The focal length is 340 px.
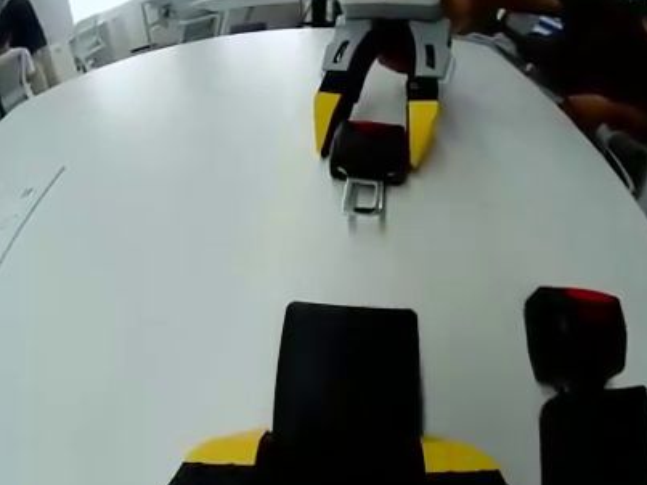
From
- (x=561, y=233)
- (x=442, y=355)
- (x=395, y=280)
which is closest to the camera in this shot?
(x=442, y=355)

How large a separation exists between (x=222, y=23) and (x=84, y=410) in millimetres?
2182

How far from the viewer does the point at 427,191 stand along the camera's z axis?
209mm

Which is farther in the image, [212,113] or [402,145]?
[212,113]

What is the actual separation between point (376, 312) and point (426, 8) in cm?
23.0

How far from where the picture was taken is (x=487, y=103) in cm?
31.5

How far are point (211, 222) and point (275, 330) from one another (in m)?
0.084

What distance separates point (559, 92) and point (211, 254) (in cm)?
96.9

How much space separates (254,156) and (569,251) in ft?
0.738

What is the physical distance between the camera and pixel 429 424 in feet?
0.380

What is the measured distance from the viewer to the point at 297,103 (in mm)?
300

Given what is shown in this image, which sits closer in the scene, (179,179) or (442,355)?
(442,355)

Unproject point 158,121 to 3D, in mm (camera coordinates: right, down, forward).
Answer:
(-166, -125, 300)

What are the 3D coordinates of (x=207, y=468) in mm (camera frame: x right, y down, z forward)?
(-32, 60, 73)

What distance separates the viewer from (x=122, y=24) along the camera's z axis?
3058mm

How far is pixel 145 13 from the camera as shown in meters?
3.055

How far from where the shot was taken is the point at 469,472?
0.071 m

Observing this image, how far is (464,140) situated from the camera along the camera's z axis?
0.256 meters

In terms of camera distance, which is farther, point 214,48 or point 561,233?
point 214,48

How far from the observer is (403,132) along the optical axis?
21.4cm

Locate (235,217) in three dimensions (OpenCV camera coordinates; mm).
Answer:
(-52, -15, 196)

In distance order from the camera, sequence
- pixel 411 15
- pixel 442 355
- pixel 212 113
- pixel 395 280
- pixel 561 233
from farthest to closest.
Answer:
pixel 212 113 → pixel 411 15 → pixel 561 233 → pixel 395 280 → pixel 442 355

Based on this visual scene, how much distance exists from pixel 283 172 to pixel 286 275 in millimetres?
86
